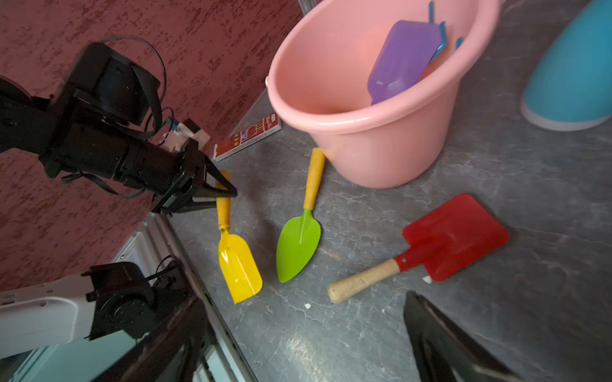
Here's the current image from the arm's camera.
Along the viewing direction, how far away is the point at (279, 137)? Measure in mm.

approx. 486 millimetres

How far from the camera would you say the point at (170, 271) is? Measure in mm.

approx. 438 millimetres

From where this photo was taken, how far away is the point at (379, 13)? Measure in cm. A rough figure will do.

approx. 28 centimetres

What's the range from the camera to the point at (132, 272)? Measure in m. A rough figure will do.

approx. 0.32 metres

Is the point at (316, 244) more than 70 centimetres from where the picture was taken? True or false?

false

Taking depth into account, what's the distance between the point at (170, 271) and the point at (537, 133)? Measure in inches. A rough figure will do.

approx. 25 inches

